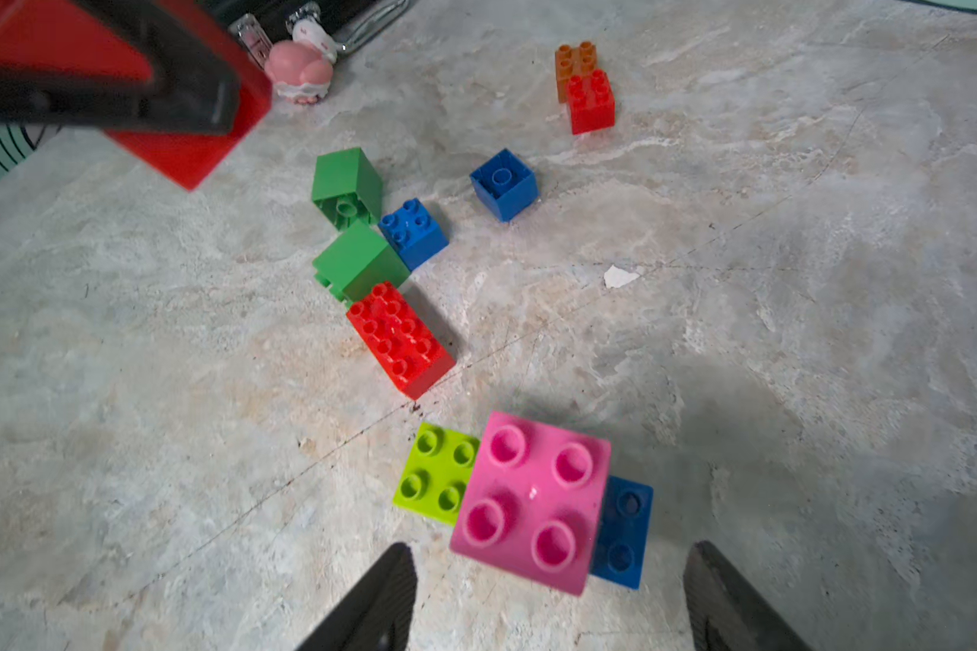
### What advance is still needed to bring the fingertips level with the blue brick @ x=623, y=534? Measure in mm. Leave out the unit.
42

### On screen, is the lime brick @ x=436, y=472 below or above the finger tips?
above

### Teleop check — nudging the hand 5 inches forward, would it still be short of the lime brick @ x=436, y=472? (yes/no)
no

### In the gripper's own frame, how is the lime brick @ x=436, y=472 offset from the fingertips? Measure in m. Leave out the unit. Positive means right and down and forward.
-0.043, 0.030, 0.059

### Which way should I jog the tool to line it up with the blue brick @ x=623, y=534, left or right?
right

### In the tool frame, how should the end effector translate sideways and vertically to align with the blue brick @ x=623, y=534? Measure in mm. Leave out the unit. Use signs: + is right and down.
30, 42

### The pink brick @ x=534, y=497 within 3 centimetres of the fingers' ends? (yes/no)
yes

